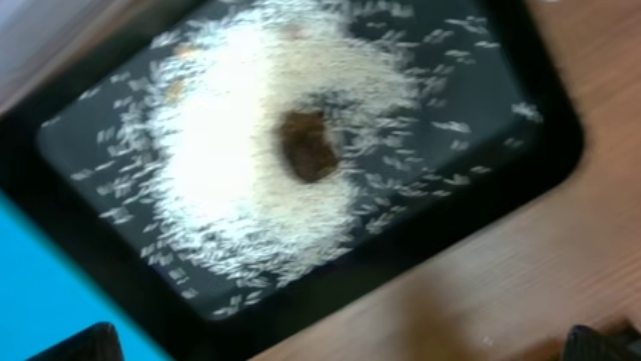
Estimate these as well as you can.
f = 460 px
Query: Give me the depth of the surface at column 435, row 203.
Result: Along the camera's viewing axis, the surface at column 435, row 203 is 11.2 inches out.
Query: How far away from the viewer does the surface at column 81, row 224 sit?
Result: Seen from the camera, the surface at column 81, row 224 lies at a depth of 10.8 inches.
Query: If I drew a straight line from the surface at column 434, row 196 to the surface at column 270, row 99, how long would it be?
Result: The distance from the surface at column 434, row 196 to the surface at column 270, row 99 is 4.6 inches.
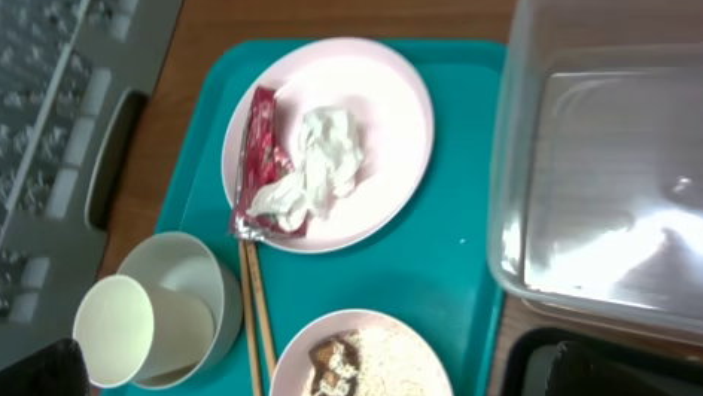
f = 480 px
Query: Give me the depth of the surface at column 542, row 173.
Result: Along the camera's viewing axis, the surface at column 542, row 173 is 13.5 inches out.
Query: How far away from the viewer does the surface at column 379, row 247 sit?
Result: Seen from the camera, the surface at column 379, row 247 lies at a depth of 14.7 inches.
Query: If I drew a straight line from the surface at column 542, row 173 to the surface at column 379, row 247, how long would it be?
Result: The distance from the surface at column 542, row 173 to the surface at column 379, row 247 is 5.0 inches.
